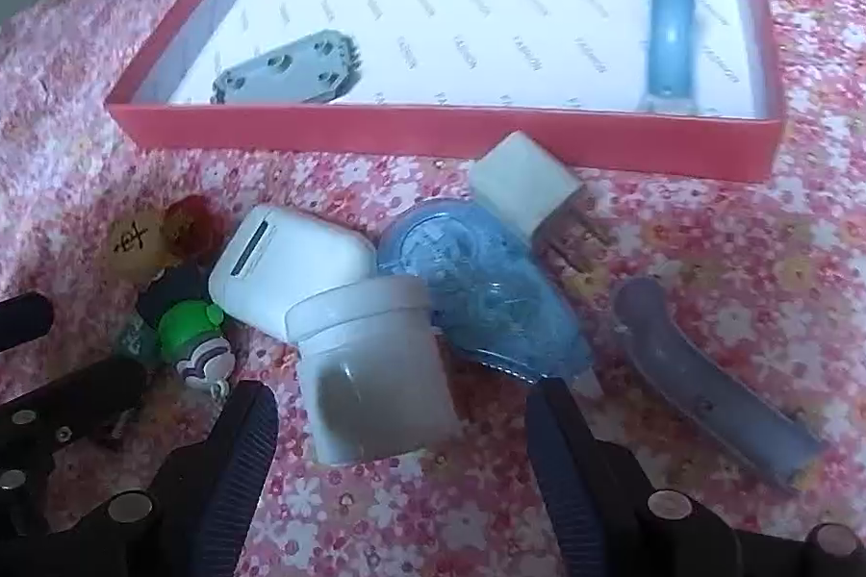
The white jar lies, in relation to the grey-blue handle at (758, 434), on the left side of it in the image.
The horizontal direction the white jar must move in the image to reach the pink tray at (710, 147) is right.
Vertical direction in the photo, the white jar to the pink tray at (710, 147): up.
